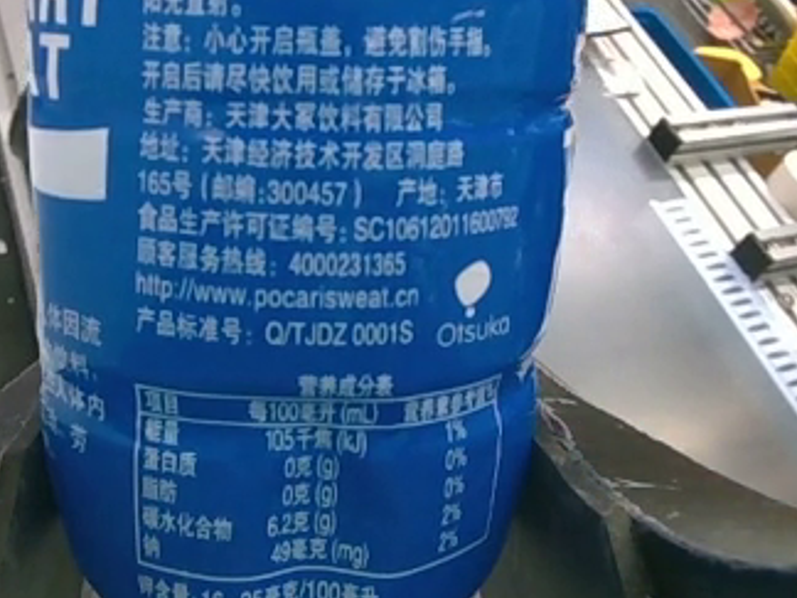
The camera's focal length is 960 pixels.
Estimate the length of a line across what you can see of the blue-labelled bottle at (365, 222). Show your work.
Physical size ≈ 5.0 cm
Edge pixels: (40, 222), (559, 222)
Size in pixels = 559 - 40 = 519 px
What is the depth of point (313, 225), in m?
0.080
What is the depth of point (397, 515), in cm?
8.9
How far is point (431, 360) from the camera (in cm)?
8.7
